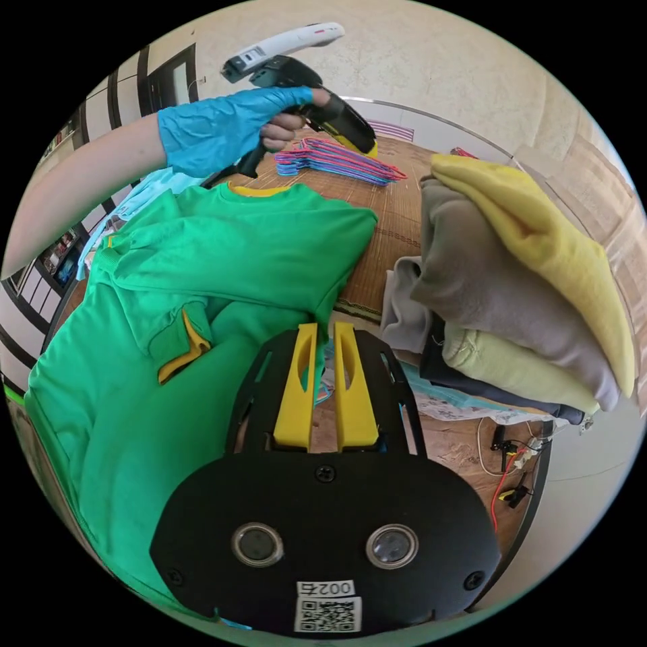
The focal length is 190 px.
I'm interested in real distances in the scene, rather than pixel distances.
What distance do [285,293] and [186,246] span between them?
0.222 m

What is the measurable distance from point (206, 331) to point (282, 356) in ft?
0.502

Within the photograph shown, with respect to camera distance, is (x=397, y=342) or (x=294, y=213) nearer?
(x=397, y=342)

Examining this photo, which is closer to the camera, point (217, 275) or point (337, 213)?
point (217, 275)

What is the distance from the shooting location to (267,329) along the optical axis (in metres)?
0.187

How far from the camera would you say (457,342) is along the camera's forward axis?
101 millimetres

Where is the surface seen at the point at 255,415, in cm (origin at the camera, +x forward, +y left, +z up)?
(6.5, 2.7, -3.4)

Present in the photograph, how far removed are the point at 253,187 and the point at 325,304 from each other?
0.455 meters

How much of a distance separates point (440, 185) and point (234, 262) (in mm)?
252

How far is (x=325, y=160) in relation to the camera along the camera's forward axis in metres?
0.429

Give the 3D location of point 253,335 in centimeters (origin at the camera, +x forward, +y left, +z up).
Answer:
(18.3, 7.3, -0.8)

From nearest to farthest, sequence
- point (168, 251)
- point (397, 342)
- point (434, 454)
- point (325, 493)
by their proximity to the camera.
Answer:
point (325, 493), point (397, 342), point (168, 251), point (434, 454)

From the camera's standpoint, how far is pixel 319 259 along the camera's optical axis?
9.44 inches

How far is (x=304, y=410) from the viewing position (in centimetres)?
6.8

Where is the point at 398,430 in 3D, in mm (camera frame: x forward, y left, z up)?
(60, -27, -38)

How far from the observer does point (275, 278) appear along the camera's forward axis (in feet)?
0.702

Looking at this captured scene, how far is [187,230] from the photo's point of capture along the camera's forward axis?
262mm

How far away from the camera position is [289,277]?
21.6 cm

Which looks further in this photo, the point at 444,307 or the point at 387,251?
the point at 387,251

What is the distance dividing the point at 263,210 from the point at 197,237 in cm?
13.6

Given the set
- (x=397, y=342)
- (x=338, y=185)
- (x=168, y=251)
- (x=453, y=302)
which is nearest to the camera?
(x=453, y=302)

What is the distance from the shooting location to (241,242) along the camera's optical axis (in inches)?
10.16

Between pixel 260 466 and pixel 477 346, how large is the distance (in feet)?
0.412
